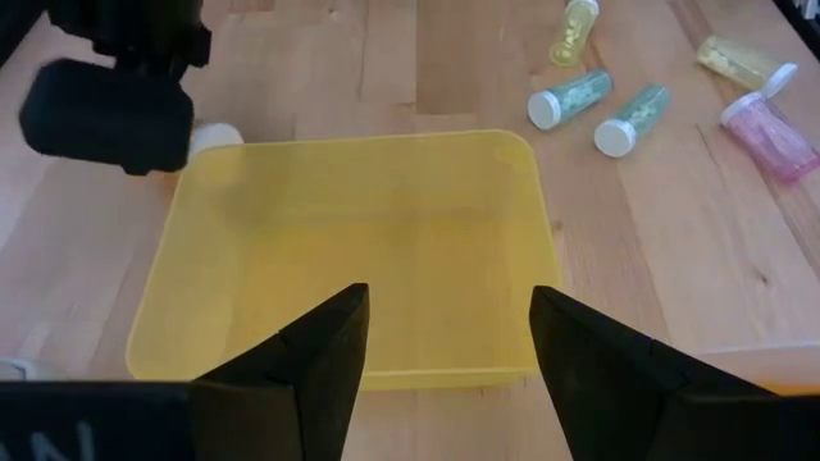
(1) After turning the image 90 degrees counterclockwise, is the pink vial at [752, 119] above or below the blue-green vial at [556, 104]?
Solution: Above.
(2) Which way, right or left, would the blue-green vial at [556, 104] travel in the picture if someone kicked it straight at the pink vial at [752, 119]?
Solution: Right.
